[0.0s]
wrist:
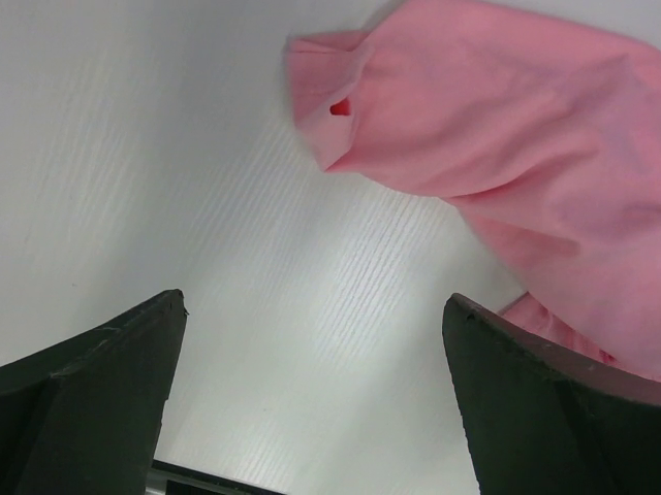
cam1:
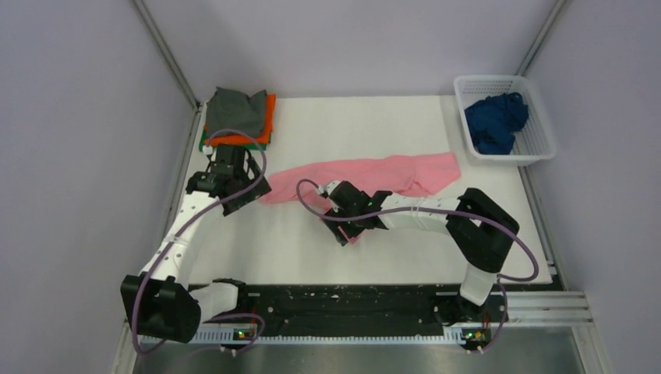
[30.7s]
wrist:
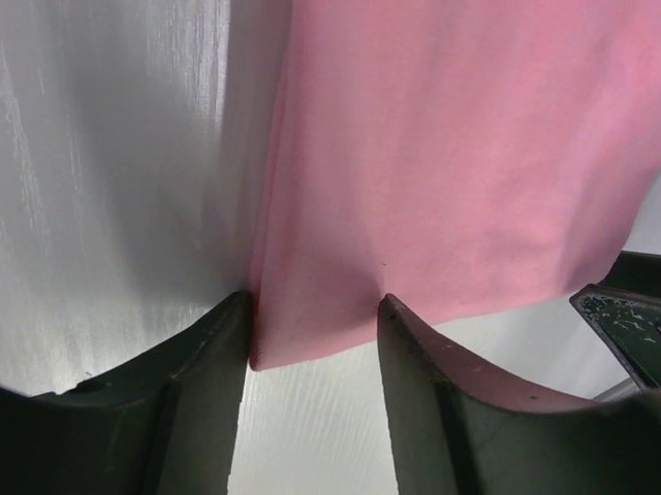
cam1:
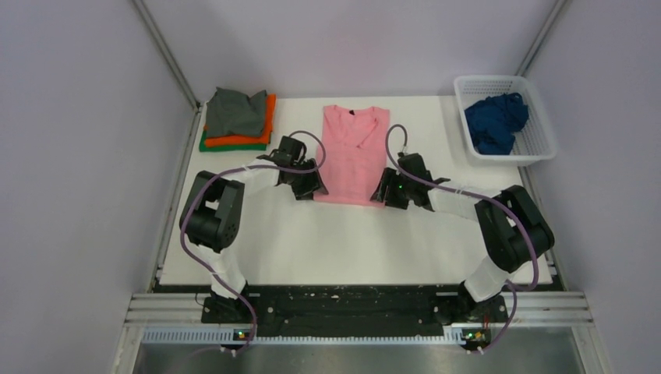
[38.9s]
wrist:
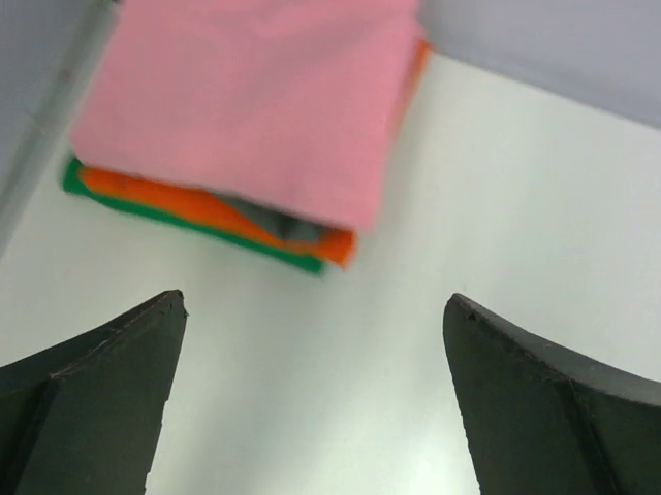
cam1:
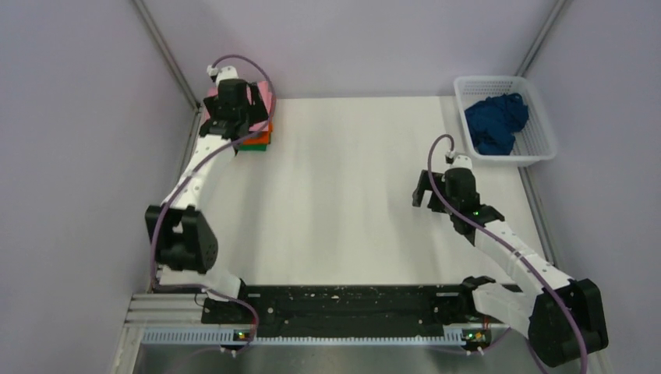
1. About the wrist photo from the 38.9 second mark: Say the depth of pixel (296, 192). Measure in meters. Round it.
0.31 meters.
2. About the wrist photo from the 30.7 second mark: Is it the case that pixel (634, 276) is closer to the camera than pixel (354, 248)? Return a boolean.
False
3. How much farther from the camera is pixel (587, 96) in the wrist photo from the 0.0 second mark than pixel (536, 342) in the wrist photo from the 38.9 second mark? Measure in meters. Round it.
0.19 meters.
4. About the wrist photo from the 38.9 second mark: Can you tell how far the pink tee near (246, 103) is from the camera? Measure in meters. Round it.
0.32 meters.
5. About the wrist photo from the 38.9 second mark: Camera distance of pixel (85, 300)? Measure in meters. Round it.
0.36 meters.
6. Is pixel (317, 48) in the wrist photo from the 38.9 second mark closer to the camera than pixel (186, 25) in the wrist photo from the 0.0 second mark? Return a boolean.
False
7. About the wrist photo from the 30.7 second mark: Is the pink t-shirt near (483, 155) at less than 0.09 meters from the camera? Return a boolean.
False
